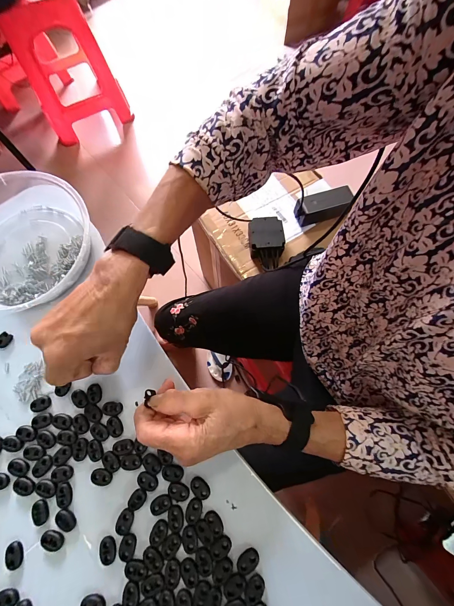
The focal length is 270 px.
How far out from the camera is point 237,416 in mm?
248

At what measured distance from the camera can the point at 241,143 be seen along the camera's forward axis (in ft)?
0.827

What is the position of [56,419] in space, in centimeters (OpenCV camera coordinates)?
(-18.9, 12.9, 29.7)

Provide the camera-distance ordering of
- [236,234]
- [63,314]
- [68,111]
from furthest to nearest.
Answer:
[68,111] → [236,234] → [63,314]

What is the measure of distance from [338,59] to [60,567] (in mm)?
505

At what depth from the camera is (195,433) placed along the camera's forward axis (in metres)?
0.235

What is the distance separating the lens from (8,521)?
0.893 feet

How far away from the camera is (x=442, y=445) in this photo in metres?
0.263

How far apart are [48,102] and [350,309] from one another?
5.620 ft

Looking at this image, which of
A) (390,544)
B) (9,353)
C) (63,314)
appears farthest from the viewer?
(390,544)

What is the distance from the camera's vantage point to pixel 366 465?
27.4cm

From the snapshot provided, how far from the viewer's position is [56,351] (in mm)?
226

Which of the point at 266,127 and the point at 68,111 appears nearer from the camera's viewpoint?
the point at 266,127

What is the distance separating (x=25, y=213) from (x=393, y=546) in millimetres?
1142

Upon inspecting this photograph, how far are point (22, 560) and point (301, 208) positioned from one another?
2.239 feet

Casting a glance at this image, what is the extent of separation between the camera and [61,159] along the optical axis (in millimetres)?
1331

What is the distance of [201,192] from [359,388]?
1.031 feet

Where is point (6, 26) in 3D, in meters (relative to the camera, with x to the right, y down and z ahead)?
(-0.906, -1.135, 1.099)

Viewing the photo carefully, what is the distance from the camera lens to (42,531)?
0.870 feet

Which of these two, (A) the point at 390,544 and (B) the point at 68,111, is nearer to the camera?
(A) the point at 390,544

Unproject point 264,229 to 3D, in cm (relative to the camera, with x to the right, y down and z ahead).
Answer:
(8.4, -16.3, 59.4)

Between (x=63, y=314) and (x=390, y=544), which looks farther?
(x=390, y=544)

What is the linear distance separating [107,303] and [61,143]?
1.718m
